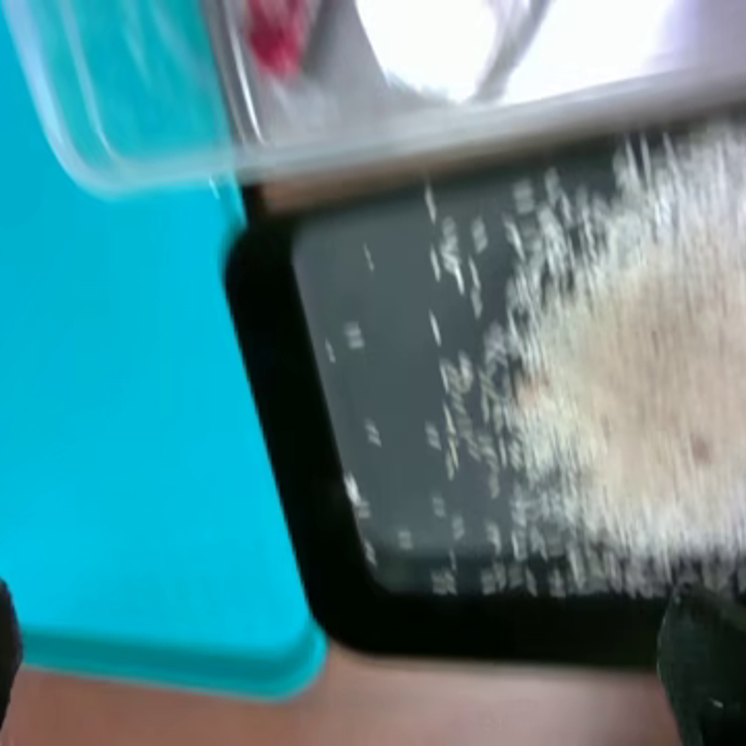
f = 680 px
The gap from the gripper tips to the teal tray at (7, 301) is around 309 mm.
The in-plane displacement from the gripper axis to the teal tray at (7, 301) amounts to 171 mm left and 40 mm down.
